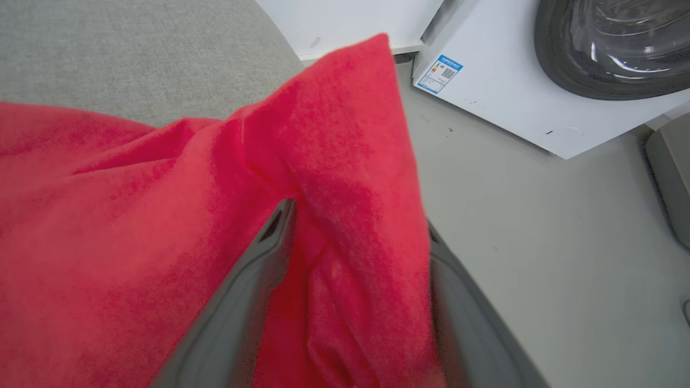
Which is the far one, the spot at (60,65) or the spot at (188,57)?
1) the spot at (60,65) 2) the spot at (188,57)
Answer: 2)
Which is the far one, the spot at (368,28) or the spot at (271,73)?
1) the spot at (271,73) 2) the spot at (368,28)
Answer: 2)
Which is the far one, the spot at (166,27) or the spot at (65,67)?
1) the spot at (65,67) 2) the spot at (166,27)
Answer: 2)
What is the direct line distance between the spot at (60,65) and the spot at (271,73)?
1) 69 mm 2) 113 mm
Answer: 2)
